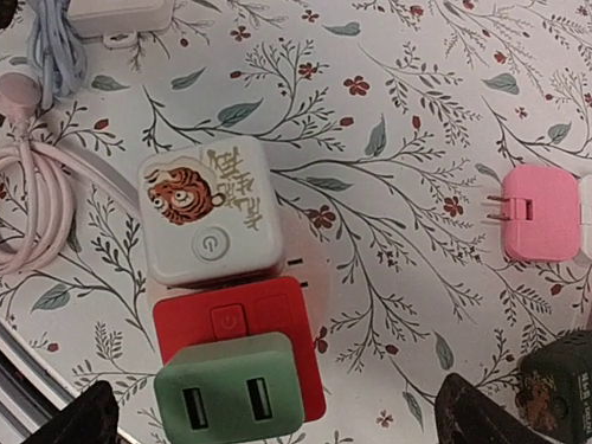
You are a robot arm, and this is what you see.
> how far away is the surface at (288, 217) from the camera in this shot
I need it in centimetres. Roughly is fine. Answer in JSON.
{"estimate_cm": 25}
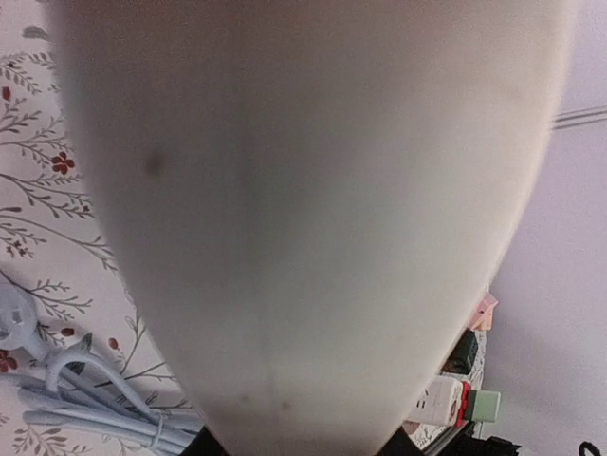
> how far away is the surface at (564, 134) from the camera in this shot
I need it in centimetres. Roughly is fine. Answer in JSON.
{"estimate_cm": 63}
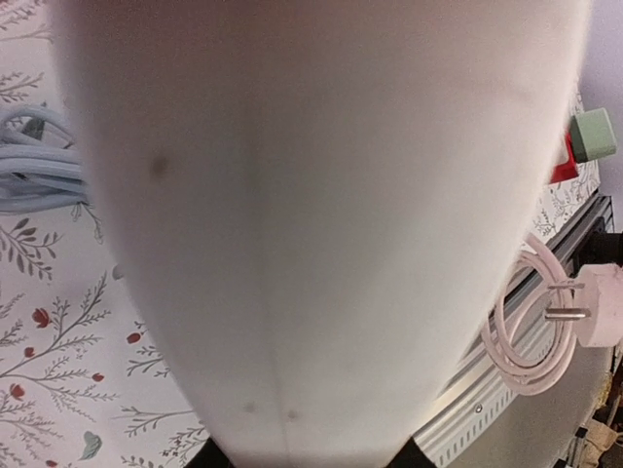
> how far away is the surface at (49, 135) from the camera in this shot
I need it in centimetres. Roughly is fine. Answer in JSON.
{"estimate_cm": 15}
